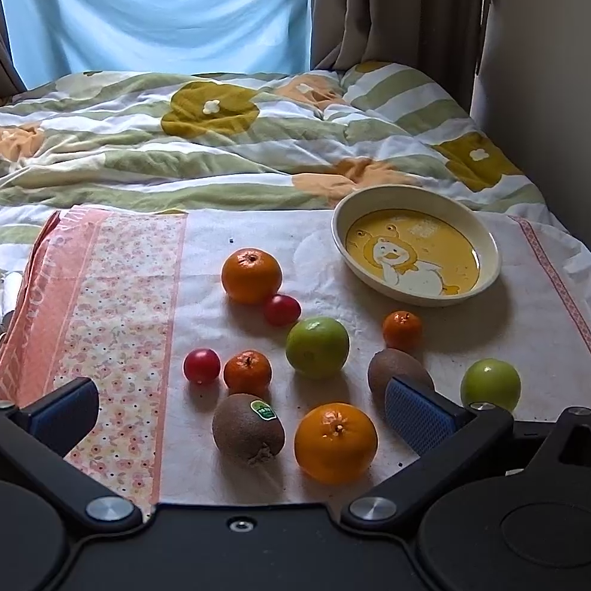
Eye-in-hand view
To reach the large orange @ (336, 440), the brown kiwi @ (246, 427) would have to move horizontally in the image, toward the right.
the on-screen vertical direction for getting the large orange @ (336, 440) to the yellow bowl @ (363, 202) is up
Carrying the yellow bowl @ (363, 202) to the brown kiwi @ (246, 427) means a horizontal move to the left in the frame.
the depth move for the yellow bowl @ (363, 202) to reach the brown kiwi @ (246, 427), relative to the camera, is closer
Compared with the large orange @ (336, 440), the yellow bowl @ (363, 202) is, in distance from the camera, farther.
